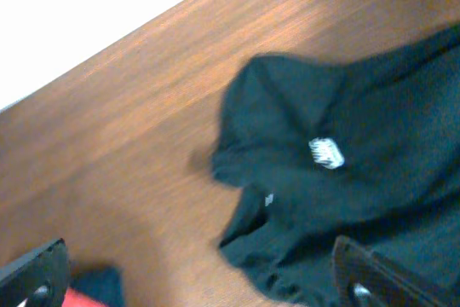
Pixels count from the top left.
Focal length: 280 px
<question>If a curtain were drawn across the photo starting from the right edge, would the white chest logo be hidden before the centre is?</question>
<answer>yes</answer>
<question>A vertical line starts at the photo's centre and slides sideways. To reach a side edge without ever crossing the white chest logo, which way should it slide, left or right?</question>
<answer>left</answer>
